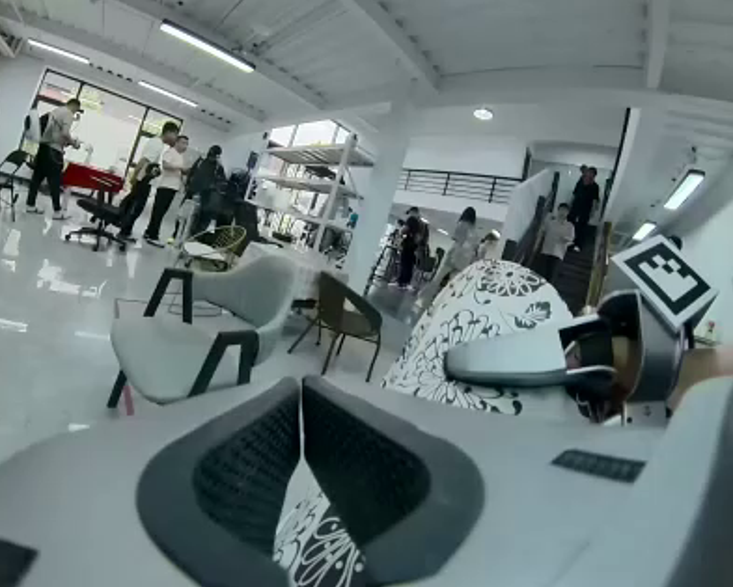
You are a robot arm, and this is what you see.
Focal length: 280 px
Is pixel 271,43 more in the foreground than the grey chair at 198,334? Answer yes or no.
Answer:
no
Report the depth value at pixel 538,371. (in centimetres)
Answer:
16.1 cm
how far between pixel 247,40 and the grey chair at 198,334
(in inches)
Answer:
128.2 in
